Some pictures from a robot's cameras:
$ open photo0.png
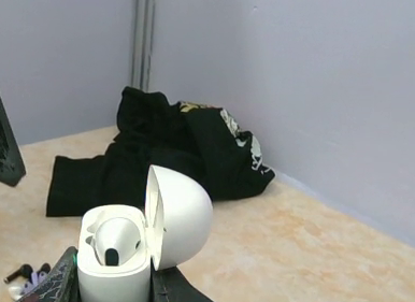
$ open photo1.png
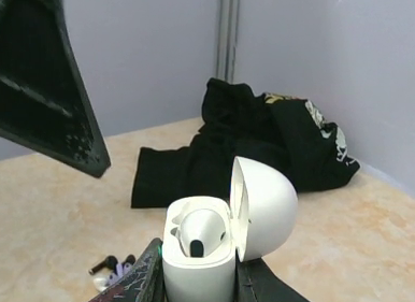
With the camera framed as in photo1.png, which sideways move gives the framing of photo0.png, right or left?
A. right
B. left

A. right

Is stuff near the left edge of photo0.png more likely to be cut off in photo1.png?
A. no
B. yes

A. no

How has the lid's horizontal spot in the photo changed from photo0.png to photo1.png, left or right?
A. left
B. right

B. right

